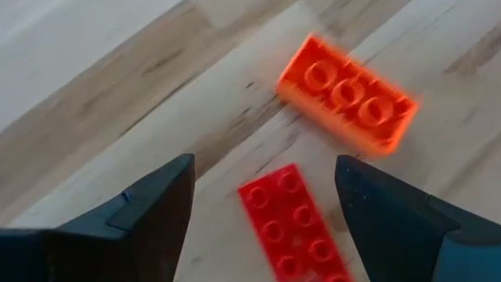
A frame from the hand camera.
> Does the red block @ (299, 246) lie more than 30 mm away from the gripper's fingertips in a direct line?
Yes
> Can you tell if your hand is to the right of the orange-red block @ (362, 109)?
No
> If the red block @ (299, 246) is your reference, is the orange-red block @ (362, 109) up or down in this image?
up
